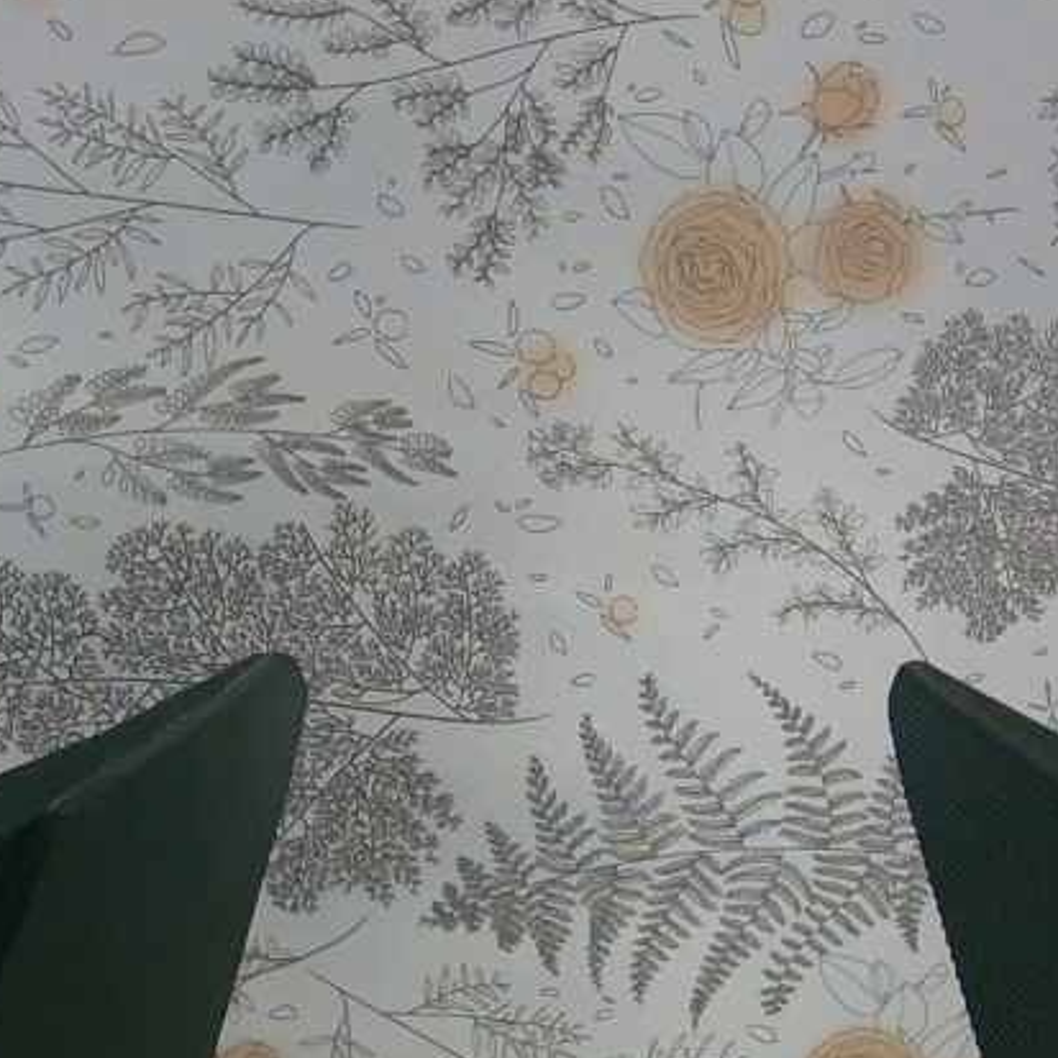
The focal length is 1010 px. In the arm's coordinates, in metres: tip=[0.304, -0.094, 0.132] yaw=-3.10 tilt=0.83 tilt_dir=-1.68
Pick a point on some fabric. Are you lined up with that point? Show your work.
Fabric: at (603, 347)
Going straight down, the gripper lands at: (523, 605)
Gap right in the image ≈ 0.021 m
Gap up in the image ≈ 0.067 m
Image right, in the arm's axes = (cos(yaw), sin(yaw)) = (cos(-3.10), sin(-3.10)) = (-0.999, -0.042)
Image up, in the arm's axes = (-sin(yaw), cos(yaw)) = (0.042, -0.999)
Move = gap right · image right + gap up · image up = 0.021 · (-0.999, -0.042) + 0.067 · (0.042, -0.999) = (-0.018, -0.068) m
Target = tip + move = (0.304, -0.094) + (-0.018, -0.068) = (0.286, -0.162) m
Length of the move = √((-0.018)² + (-0.068)²) = 0.070 m
Lined up (within 0.02 m)? 0.070 ≥ 0.02, so no
